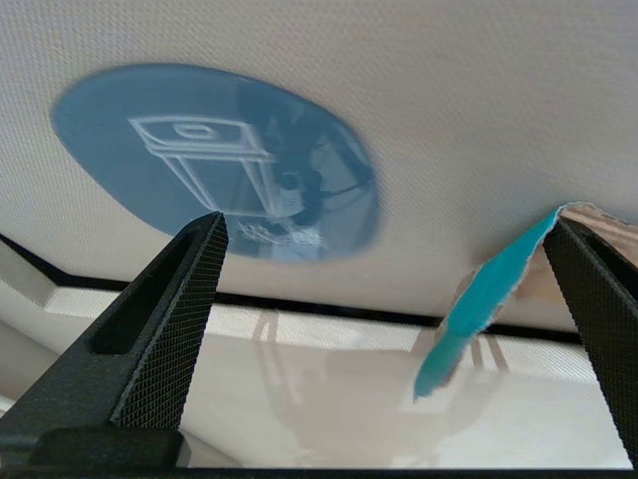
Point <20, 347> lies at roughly 0.302 m from the camera.
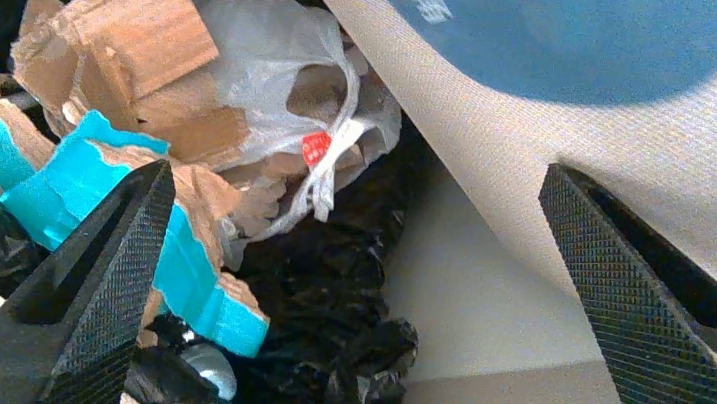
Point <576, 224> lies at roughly 0.119 m from the camera.
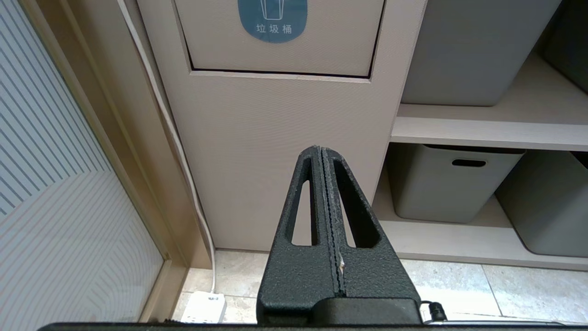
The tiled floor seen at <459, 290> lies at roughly 0.797 m from the camera.
